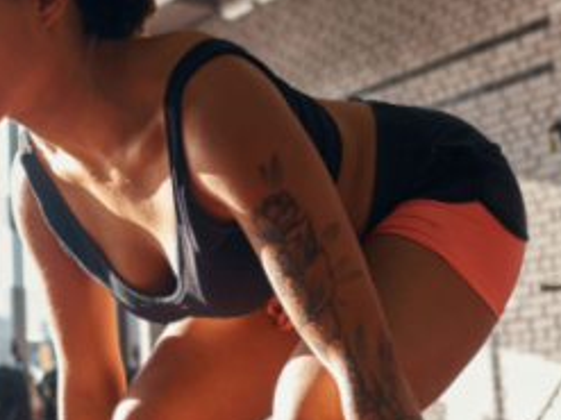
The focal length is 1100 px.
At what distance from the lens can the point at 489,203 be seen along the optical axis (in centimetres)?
134

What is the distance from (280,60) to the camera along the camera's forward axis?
35.0ft

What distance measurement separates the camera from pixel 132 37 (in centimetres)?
131

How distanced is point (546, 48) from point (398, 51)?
1582mm

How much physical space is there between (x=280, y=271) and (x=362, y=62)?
347 inches

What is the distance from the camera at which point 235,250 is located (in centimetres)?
117

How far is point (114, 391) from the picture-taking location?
4.77 feet

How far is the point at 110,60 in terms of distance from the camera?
1.25 m

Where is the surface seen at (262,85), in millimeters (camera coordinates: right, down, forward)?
(-18, -125, 1121)

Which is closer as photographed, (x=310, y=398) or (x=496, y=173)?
(x=310, y=398)

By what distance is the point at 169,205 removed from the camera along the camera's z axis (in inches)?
47.8

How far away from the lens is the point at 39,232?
4.76 feet

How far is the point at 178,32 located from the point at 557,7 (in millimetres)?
7134

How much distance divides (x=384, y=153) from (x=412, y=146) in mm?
40

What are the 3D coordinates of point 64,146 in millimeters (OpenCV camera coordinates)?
(-250, -73, 1281)

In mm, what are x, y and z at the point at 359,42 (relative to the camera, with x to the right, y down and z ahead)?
(694, -1462, 9728)

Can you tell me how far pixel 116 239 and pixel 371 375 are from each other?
0.48 metres

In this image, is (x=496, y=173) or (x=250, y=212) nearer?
(x=250, y=212)

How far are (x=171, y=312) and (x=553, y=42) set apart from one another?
7157 mm

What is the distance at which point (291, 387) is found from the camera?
113cm
